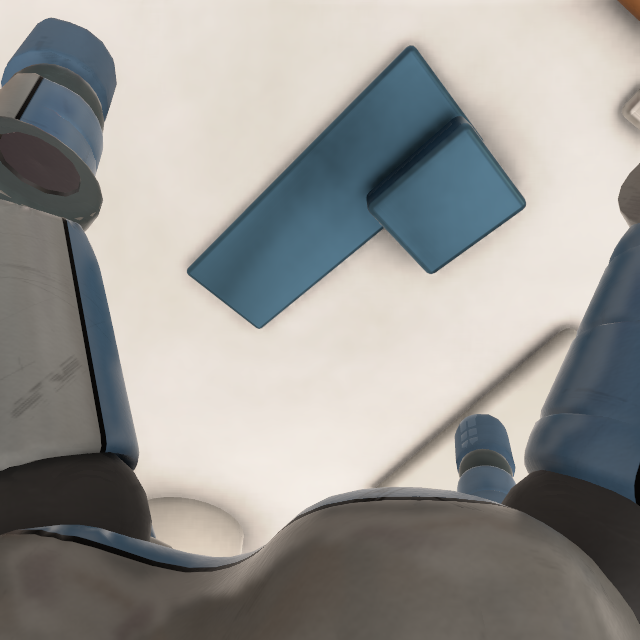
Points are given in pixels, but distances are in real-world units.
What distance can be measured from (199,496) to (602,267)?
28.3 centimetres

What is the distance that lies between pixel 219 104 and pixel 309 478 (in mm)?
231

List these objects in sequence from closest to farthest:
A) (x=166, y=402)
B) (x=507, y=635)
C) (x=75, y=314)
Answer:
(x=507, y=635), (x=75, y=314), (x=166, y=402)

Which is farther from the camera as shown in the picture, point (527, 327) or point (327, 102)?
point (527, 327)

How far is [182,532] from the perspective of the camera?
301 mm

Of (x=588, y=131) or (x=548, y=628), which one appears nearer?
(x=548, y=628)

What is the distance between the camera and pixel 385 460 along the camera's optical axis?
290mm

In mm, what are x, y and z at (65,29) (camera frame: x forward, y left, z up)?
(105, 59, 67)

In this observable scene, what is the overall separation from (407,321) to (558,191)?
85 millimetres

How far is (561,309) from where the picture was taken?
218 millimetres

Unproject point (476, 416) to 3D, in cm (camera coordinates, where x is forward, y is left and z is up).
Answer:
(19.0, -6.5, -4.0)

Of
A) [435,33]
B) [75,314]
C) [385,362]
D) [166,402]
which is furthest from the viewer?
[166,402]

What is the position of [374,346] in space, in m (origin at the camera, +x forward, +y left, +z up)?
(0.235, -0.028, -0.014)

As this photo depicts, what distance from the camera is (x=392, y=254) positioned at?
204 millimetres

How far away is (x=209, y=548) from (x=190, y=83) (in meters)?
0.28

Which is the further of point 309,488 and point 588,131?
point 309,488

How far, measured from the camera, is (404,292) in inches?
8.47

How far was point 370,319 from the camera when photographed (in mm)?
225

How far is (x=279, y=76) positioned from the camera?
0.16m

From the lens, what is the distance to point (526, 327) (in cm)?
22.5

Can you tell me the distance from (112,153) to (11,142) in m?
0.12

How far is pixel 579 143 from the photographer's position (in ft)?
0.57
